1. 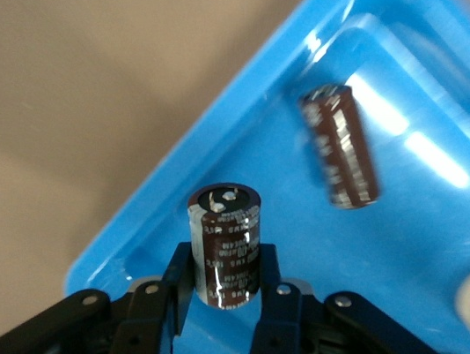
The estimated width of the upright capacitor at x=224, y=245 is 27 mm.
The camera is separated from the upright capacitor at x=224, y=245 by 131 mm.
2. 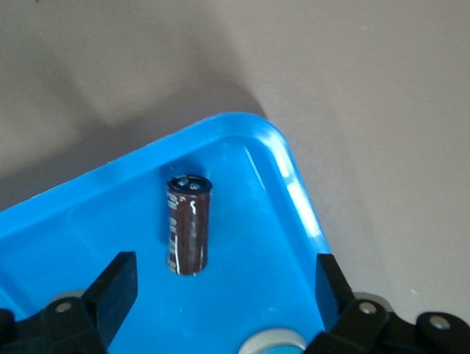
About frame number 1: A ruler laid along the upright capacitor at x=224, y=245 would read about 52 mm.
